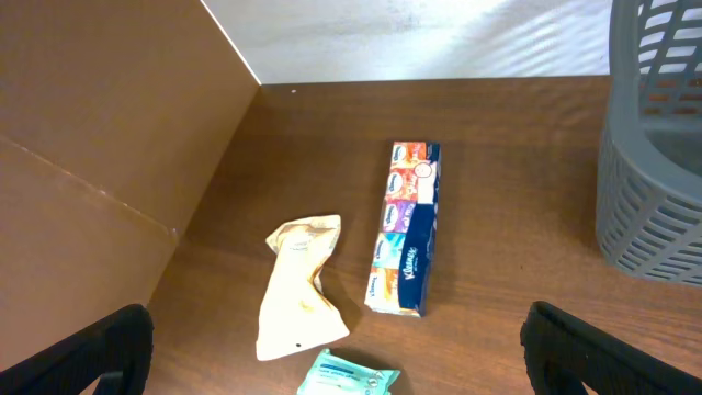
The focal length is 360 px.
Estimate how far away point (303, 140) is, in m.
0.737
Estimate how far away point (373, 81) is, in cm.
75.2
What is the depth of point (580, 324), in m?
0.077
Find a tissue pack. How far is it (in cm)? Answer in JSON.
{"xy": [403, 252], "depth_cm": 49.2}
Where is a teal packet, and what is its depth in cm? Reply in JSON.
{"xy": [337, 377], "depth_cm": 45.8}
